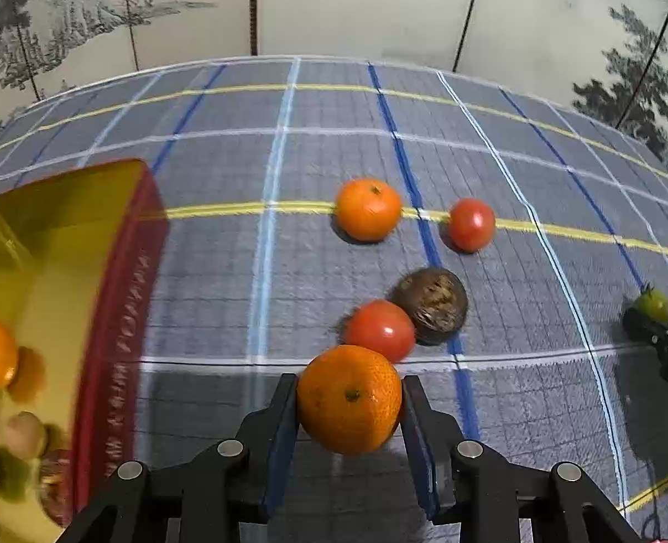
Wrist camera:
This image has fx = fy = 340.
At what distance from the camera does the large orange mandarin at (350, 399) appear?
A) 97 millimeters
B) 207 millimeters
C) 952 millimeters
D) 444 millimeters
A) 97 millimeters
Would the dark brown wrinkled fruit at (430, 305) be more than 70 millimeters from the camera in this shot?
A) No
B) Yes
B) Yes
Which of these two is further from the camera: the open gold-lined red toffee tin at (126, 308), the surface at (97, 226)?
A) the surface at (97, 226)
B) the open gold-lined red toffee tin at (126, 308)
A) the surface at (97, 226)
what's the real distance the large orange mandarin at (350, 399) to the red tomato at (380, 330)
A) 12 millimeters
B) 105 millimeters
C) 51 millimeters
D) 25 millimeters
C) 51 millimeters
Which is nearer to the camera, would you say: the surface at (399, 29) or the red tomato at (380, 330)?
A) the surface at (399, 29)
B) the red tomato at (380, 330)
B) the red tomato at (380, 330)
